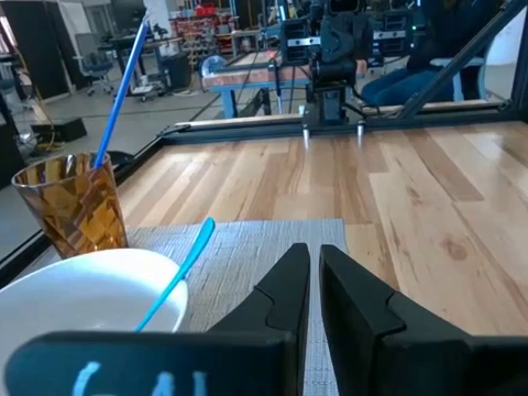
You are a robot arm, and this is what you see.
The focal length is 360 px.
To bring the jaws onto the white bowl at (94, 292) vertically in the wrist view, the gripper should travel 10.7cm down.
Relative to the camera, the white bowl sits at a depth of 27.9cm.
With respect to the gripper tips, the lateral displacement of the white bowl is 16.2cm left.
